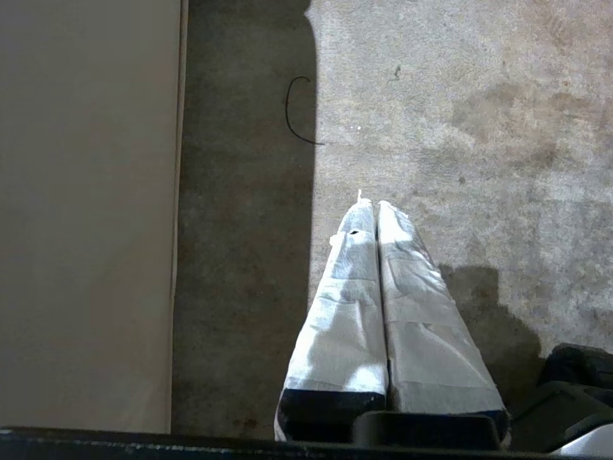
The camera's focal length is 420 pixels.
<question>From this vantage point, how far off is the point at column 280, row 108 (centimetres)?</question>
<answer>55.5 cm from the camera.</answer>
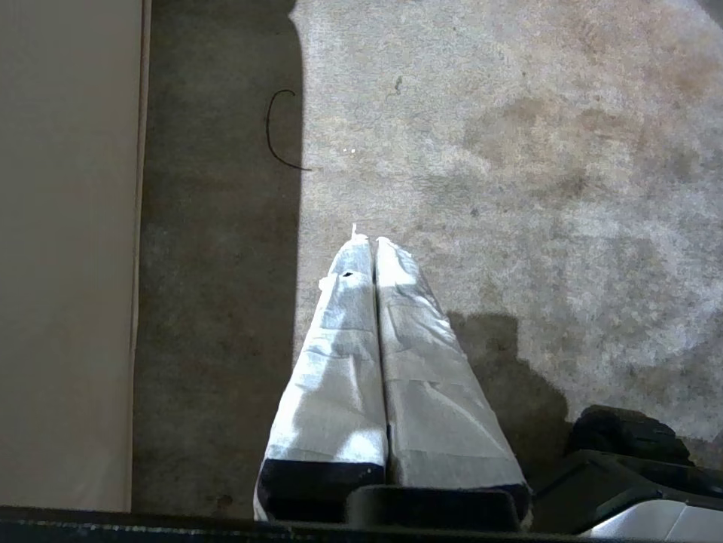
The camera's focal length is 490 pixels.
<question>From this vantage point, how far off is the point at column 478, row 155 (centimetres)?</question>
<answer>56.8 cm from the camera.</answer>
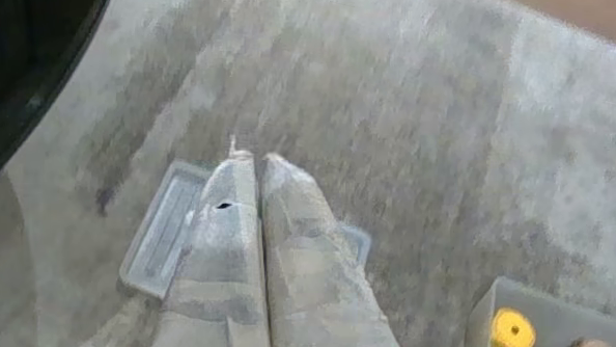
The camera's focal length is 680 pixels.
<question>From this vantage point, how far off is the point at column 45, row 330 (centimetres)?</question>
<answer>69.3 cm from the camera.</answer>
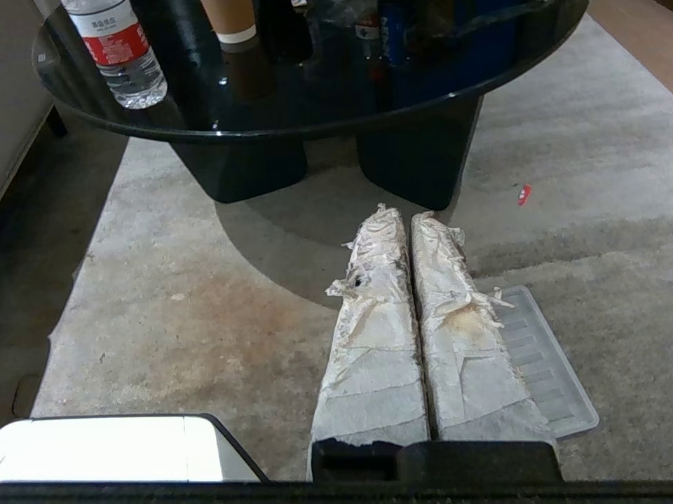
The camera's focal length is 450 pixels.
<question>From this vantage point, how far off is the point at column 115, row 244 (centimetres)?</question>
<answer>106.9 cm from the camera.</answer>
